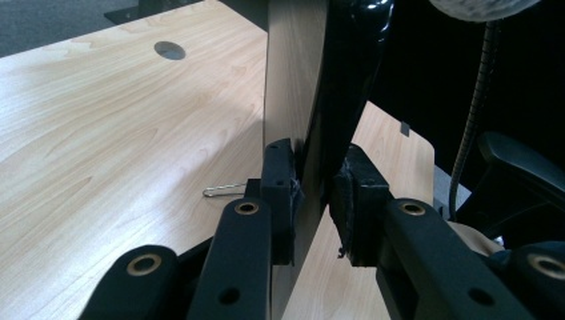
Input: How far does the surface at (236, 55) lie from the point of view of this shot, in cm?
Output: 53.9cm
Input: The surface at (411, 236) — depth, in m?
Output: 0.064m
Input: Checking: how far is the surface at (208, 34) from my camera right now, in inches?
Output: 21.5in
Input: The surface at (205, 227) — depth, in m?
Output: 0.310m
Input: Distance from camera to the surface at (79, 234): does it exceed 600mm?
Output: no
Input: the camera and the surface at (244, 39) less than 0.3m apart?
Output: no
